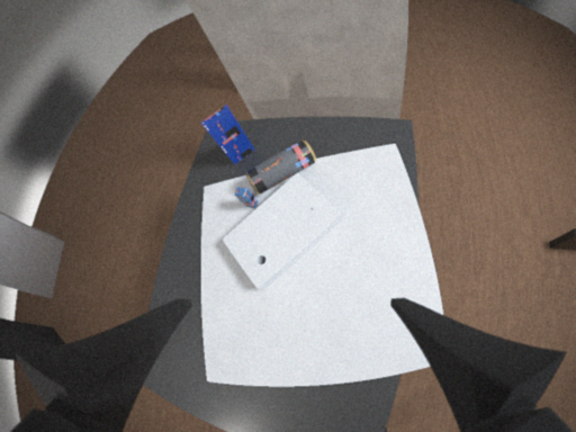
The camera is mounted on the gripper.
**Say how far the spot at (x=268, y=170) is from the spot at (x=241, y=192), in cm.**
7

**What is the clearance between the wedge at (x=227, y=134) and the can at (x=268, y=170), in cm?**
7

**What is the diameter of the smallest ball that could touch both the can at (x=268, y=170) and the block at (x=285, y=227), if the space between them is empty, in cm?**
1

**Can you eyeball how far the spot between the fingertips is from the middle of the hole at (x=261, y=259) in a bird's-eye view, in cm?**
14

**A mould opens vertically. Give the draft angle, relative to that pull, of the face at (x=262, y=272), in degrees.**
89

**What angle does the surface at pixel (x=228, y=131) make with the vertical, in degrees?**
0

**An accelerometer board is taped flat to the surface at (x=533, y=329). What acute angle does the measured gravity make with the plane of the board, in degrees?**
90

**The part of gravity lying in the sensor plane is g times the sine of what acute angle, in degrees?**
26

